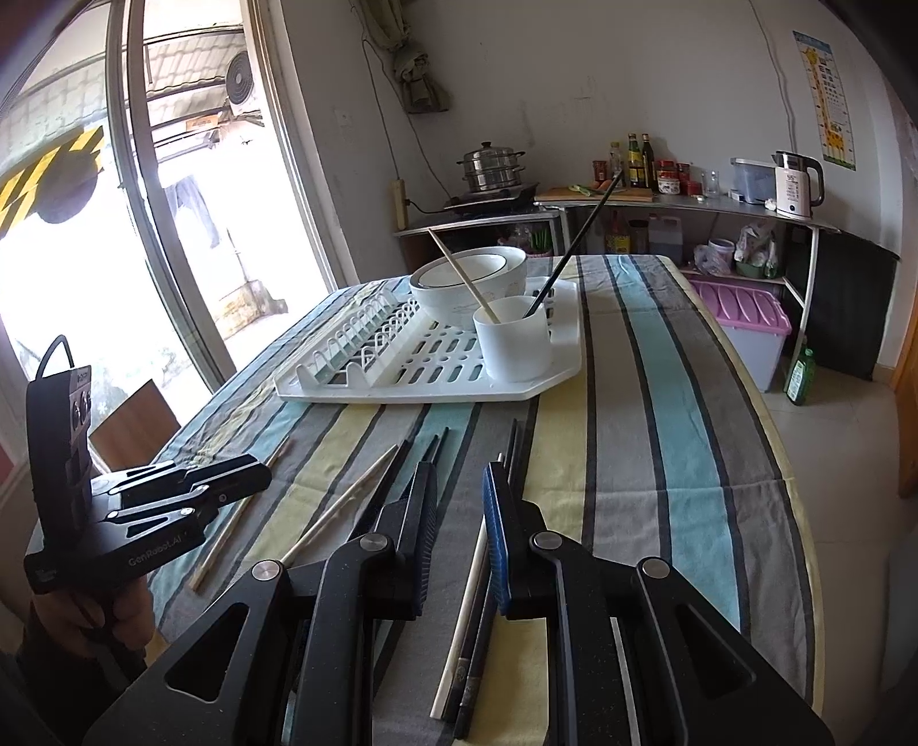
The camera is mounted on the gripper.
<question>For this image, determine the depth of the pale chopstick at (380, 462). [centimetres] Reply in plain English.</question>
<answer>Measured from the camera, the pale chopstick at (380, 462) is 29.2 cm away.</answer>
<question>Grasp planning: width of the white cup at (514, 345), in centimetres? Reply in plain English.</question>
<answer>The physical width of the white cup at (514, 345) comes out to 6.3 cm.</answer>
